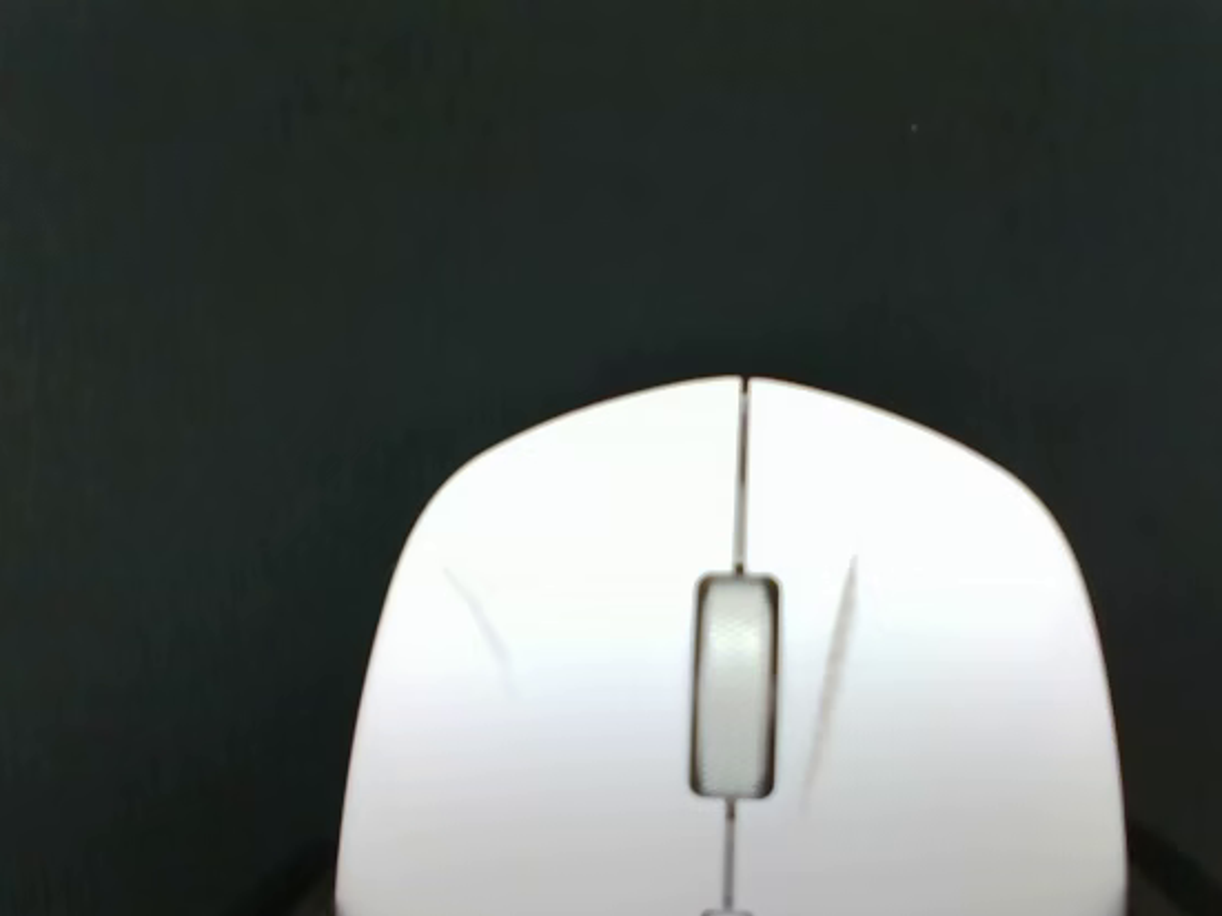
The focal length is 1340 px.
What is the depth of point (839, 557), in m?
0.10
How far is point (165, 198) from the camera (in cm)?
11.1
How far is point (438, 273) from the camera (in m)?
0.11
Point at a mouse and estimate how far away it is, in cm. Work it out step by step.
Location: (737, 755)
Edges: (358, 720), (1112, 720)
Span in the image = 1112 - 358 = 754 px
Real span: about 5.4 cm
Depth = focal length * real span / span in the image = 1340 * 5.4 / 754 = 9.6 cm
